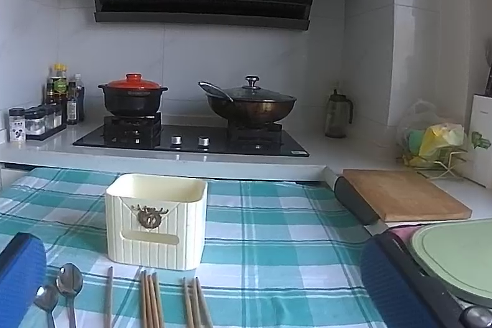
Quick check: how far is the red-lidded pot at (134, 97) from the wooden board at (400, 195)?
91.7 centimeters
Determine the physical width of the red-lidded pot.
20.7 centimeters
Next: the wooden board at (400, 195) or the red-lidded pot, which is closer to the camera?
the wooden board
